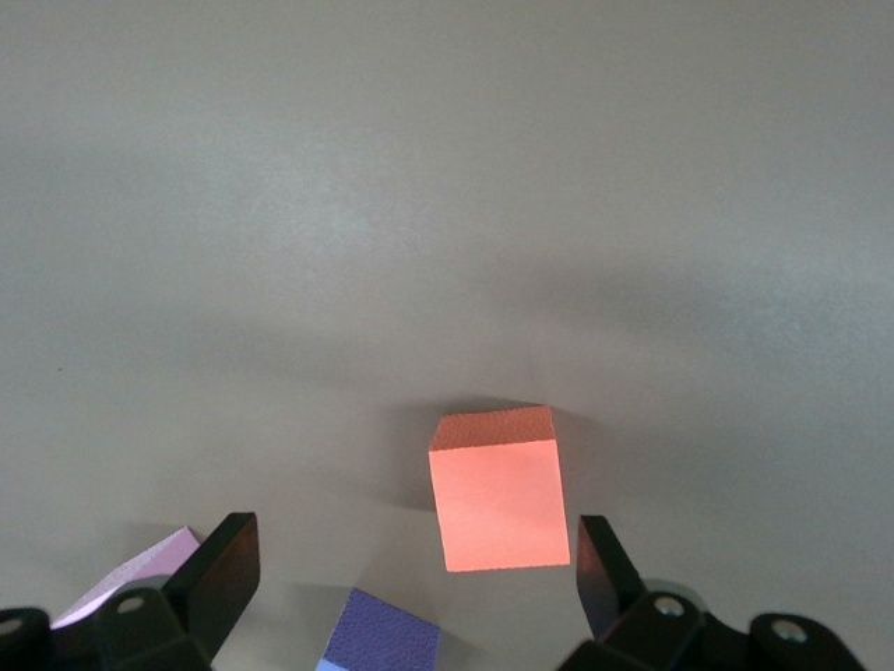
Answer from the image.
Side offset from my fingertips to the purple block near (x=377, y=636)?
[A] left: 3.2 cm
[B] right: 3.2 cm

[A] left: 3.2 cm

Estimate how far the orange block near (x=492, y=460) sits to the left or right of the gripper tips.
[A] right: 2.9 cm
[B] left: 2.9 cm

[A] right: 2.9 cm

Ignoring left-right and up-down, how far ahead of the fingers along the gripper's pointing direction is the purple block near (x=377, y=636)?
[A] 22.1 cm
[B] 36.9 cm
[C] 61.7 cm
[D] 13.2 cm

[D] 13.2 cm

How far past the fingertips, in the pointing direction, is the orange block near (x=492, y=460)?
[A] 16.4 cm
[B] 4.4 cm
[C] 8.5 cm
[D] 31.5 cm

[C] 8.5 cm

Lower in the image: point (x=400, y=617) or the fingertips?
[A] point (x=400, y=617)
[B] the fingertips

[A] point (x=400, y=617)

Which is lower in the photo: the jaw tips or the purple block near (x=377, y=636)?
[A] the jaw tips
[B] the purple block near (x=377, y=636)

[B] the purple block near (x=377, y=636)

